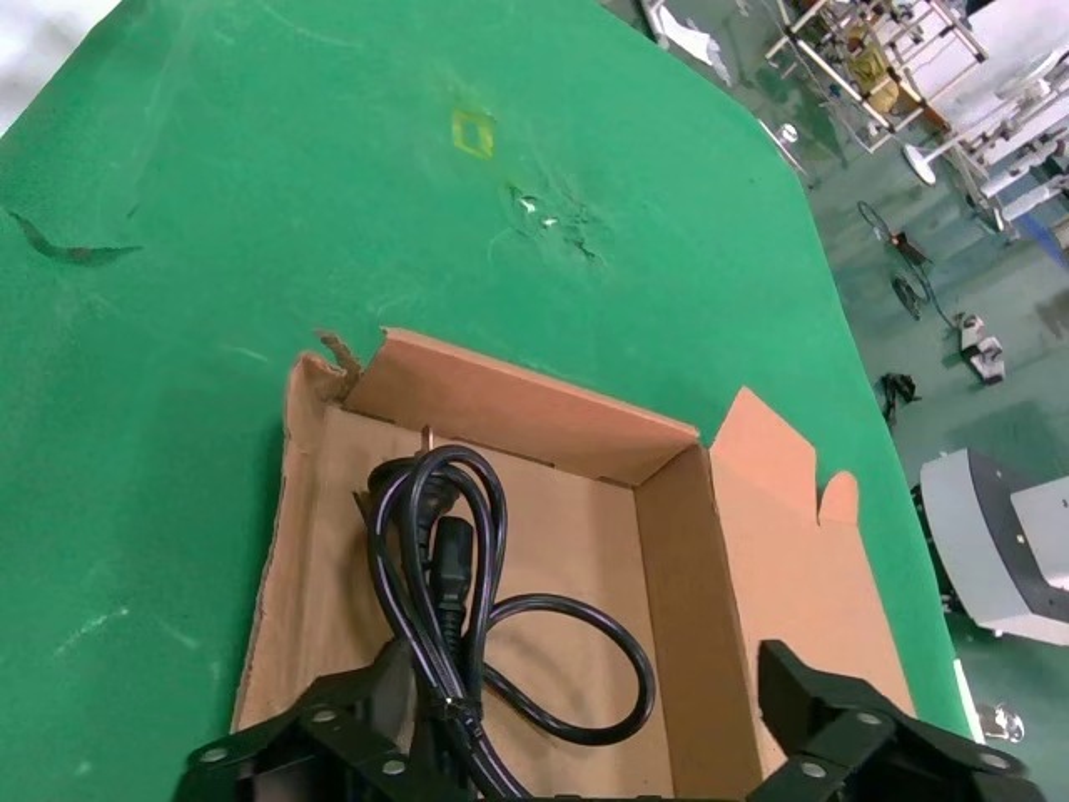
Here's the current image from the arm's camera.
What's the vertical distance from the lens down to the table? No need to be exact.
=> 25 cm.
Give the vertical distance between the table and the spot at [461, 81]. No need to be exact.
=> 0 cm.
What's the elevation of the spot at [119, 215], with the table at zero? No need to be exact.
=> 2 cm.
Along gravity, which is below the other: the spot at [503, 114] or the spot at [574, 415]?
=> The spot at [503, 114].
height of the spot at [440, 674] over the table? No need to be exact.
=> 4 cm.
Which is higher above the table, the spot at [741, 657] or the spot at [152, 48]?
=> The spot at [741, 657].
